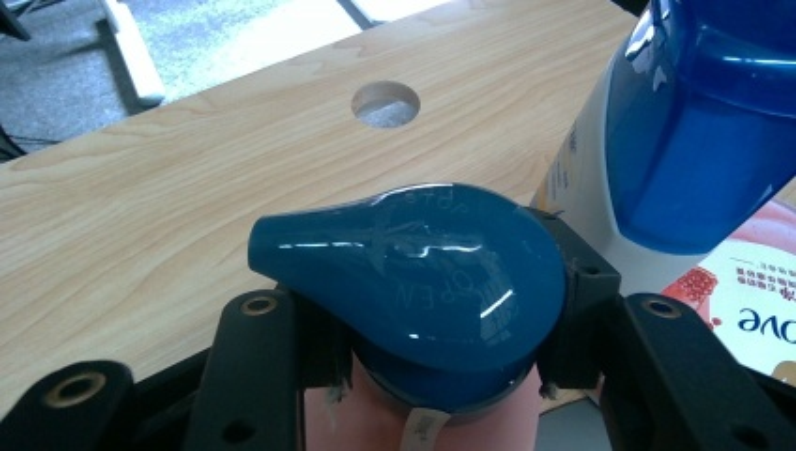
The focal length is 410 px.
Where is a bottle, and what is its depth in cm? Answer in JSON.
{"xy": [674, 160], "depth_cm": 7.3}
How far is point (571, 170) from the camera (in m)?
0.106
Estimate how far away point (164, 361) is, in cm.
19.8
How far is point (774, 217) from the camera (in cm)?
16.2
